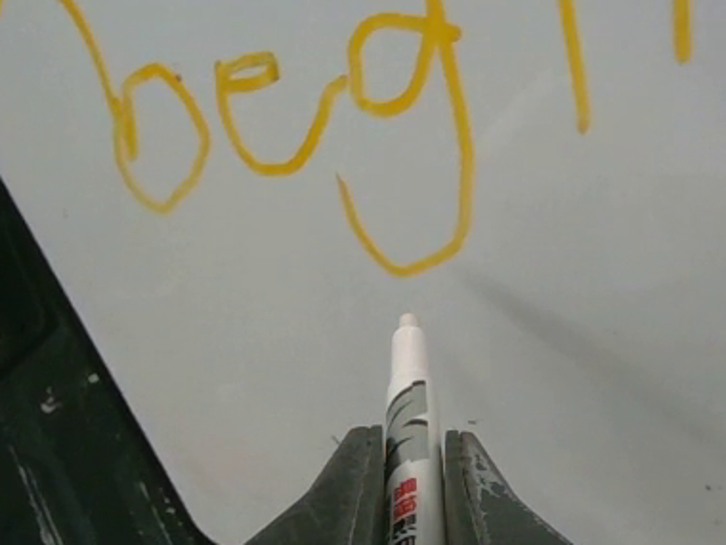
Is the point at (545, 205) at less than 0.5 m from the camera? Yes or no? yes
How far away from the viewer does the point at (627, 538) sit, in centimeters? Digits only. 27.4
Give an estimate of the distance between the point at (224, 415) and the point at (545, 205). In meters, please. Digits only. 0.141
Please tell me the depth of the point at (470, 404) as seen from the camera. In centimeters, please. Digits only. 26.5
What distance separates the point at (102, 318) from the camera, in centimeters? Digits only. 28.7
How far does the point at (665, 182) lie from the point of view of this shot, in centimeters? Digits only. 20.7
